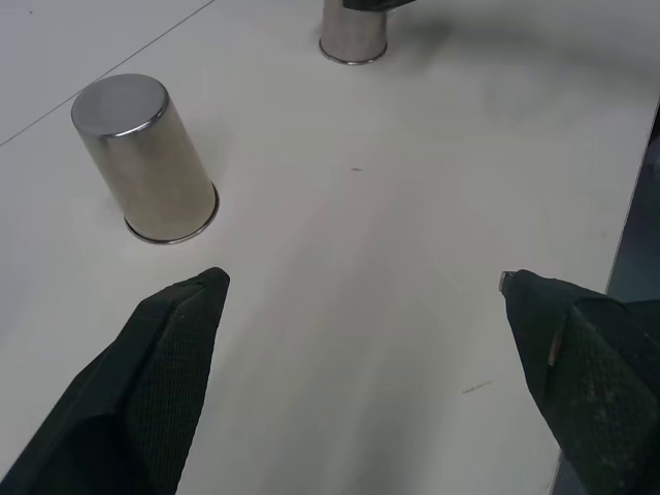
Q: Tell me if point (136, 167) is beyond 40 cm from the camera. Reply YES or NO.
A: NO.
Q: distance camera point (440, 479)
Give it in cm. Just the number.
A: 17.7
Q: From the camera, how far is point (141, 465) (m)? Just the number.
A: 0.061
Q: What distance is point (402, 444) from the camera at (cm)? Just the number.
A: 18.4
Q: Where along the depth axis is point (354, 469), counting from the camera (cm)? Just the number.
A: 17.9
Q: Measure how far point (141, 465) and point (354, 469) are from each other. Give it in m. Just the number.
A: 0.140
